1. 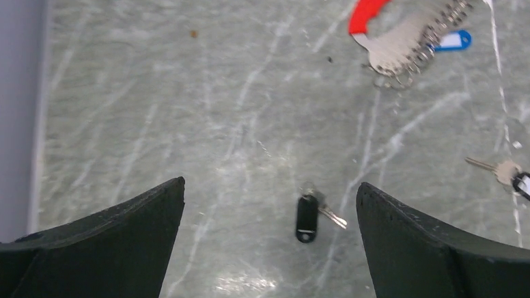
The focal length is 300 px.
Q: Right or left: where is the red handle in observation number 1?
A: Right.
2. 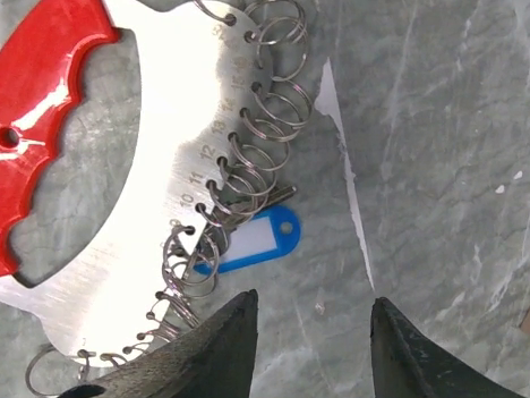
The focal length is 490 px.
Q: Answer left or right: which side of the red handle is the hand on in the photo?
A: Right.
